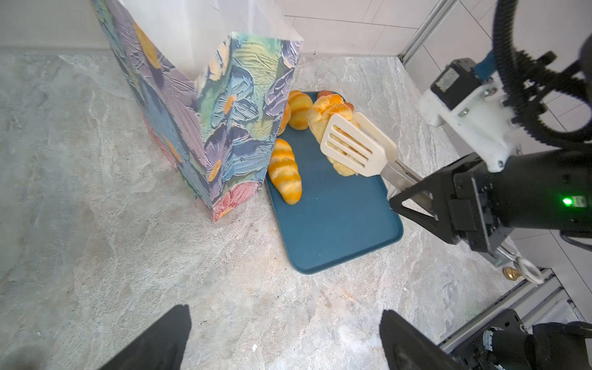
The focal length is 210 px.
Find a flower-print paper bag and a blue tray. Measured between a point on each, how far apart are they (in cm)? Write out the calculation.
Flower-print paper bag: at (216, 84), depth ≈ 14.5 cm
Blue tray: at (342, 221), depth ≈ 42.3 cm
Offset across the image ≈ 20.4 cm
Depth offset = 42.3 - 14.5 = 27.8 cm
Distance = √(offset across the image² + depth offset²) = √(20.4² + 27.8²) = 34.5 cm
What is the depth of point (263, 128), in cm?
23.9
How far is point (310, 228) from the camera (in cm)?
40.1
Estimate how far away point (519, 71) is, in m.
0.150
